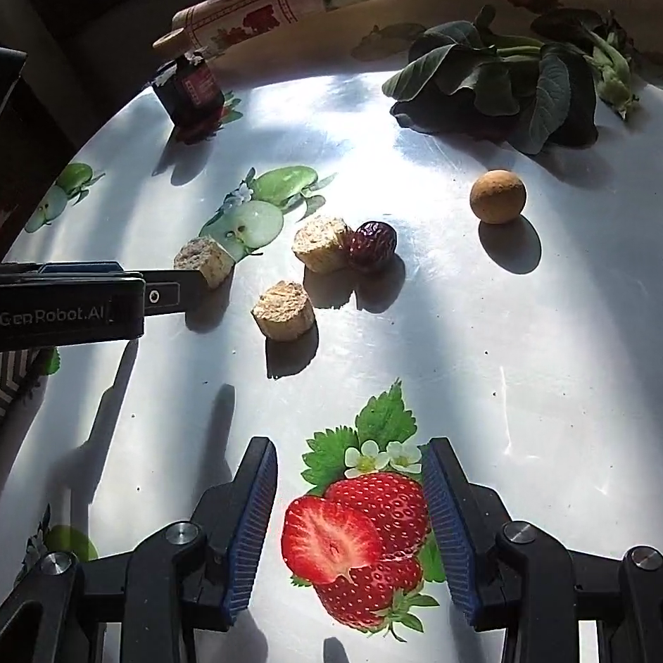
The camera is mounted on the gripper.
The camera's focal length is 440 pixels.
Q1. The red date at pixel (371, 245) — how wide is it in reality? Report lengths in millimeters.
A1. ~22 mm

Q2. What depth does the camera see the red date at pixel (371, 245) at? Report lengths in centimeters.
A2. ~19.5 cm

